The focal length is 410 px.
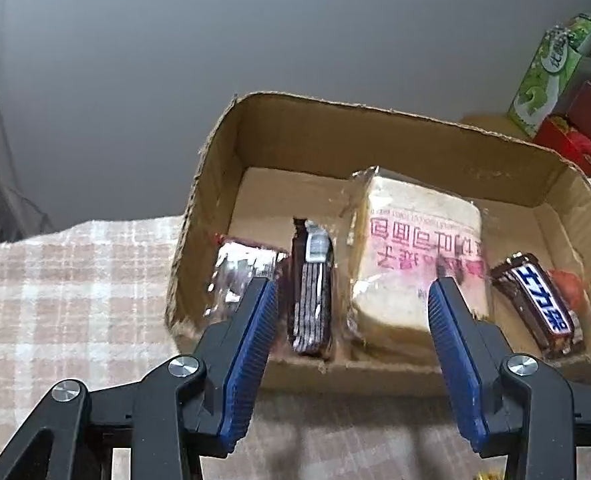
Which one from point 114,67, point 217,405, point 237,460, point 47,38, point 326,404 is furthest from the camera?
point 114,67

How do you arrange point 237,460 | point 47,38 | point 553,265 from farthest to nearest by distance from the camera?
point 47,38 → point 553,265 → point 237,460

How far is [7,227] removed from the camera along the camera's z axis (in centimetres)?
67.6

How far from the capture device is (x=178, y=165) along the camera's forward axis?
2.420ft

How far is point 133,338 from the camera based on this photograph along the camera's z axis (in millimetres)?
210

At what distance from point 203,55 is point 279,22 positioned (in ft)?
0.420

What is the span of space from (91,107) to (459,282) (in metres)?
0.610

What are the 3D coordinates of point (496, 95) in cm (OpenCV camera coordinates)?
(45.2, -32.0, 81.0)

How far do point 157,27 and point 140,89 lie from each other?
110 millimetres

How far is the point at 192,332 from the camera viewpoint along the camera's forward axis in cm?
15.3

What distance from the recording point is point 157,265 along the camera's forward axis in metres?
0.241

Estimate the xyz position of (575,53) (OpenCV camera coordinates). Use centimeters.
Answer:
(57.1, -37.1, 63.6)

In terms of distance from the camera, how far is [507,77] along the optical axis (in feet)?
2.518

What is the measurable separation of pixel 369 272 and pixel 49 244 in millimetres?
196

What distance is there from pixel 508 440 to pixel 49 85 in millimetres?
690

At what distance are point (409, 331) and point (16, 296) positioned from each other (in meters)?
0.226

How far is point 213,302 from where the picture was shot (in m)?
0.194

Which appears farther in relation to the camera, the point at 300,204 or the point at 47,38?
the point at 47,38

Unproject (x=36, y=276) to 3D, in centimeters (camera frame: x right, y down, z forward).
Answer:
(-16.1, 2.8, 21.8)

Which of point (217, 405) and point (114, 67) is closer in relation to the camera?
point (217, 405)

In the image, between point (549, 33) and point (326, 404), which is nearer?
point (326, 404)

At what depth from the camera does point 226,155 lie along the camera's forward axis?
0.825 ft

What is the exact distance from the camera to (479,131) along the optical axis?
26.0 cm
